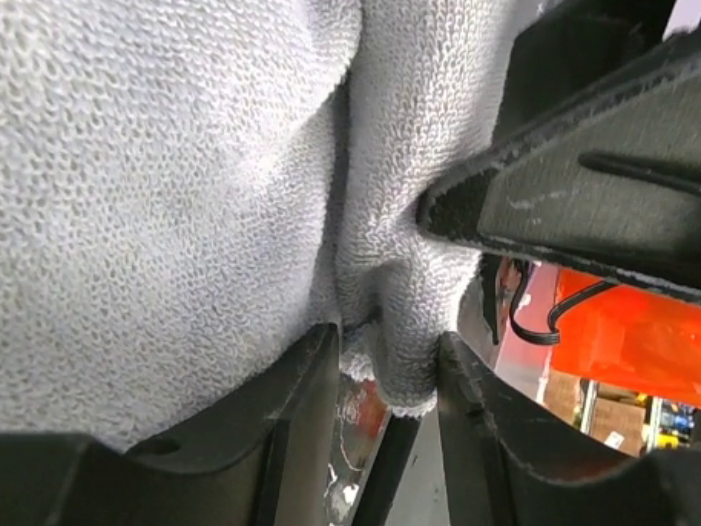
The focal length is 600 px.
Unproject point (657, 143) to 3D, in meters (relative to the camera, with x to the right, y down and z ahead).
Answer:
(0.064, -0.025, 0.121)

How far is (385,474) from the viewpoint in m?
0.249

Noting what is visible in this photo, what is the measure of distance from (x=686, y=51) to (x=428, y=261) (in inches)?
2.70

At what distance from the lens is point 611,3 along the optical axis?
0.166m

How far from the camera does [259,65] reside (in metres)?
0.102

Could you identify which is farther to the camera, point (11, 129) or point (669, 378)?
point (669, 378)

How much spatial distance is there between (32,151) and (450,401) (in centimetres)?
7.0

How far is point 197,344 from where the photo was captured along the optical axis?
10.7 cm

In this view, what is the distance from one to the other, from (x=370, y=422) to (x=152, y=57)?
0.155 m

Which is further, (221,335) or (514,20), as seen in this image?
(514,20)

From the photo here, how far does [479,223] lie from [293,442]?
0.068 metres

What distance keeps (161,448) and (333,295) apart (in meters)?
0.083

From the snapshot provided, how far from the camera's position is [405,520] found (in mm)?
268

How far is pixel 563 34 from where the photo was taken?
0.552ft

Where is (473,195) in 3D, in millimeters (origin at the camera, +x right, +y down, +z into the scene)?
(26, -14, 125)

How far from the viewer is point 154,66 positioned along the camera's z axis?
8.5 cm

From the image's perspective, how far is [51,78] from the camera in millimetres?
73

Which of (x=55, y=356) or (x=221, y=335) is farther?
(x=221, y=335)

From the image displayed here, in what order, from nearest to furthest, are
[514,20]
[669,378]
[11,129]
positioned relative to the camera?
1. [11,129]
2. [514,20]
3. [669,378]

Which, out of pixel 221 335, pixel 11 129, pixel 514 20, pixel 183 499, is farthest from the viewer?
pixel 514 20

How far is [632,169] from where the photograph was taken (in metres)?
0.122

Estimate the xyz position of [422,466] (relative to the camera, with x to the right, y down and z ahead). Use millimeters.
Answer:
(34, 96, 279)

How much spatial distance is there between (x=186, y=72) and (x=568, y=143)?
0.075 metres
